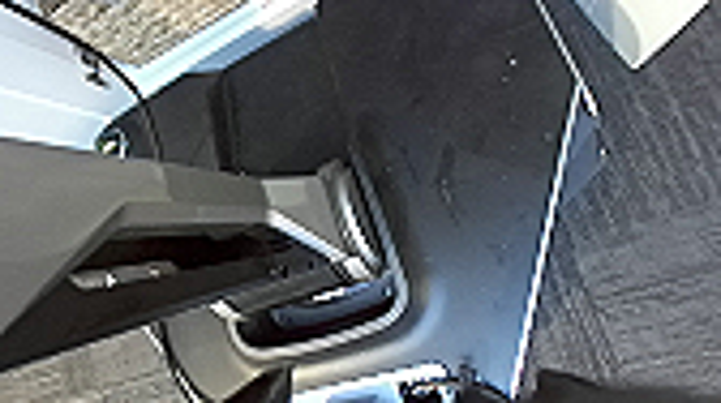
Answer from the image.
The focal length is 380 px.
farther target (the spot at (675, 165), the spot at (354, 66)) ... the spot at (675, 165)
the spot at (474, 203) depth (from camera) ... 15.1 in
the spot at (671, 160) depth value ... 22.8 in
